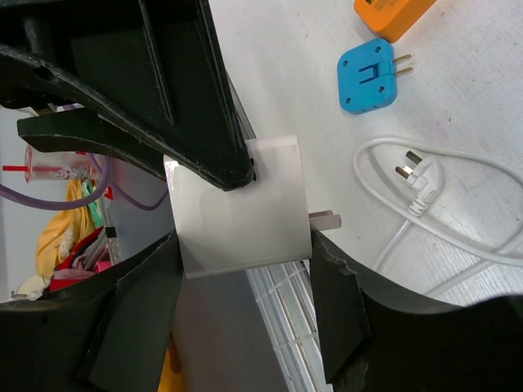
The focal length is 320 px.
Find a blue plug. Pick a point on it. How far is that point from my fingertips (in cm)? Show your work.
Where the fingertips would meet: pixel (248, 236), depth: about 14.9 cm
Blue plug: pixel (368, 73), depth: about 31.3 cm
Forward = object depth - fingertip depth = 31.3 - 14.9 = 16.4 cm
Right of the fingertips: about 11.1 cm
Down from the fingertips: about -14.2 cm
Total distance = sqrt(forward^2 + right^2 + down^2) = sqrt(16.4^2 + 11.1^2 + (-14.2)^2) = 24.4 cm
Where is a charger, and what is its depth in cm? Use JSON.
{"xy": [389, 18], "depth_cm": 28.4}
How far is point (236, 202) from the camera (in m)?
0.129
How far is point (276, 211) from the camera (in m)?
0.130
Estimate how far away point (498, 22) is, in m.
0.252
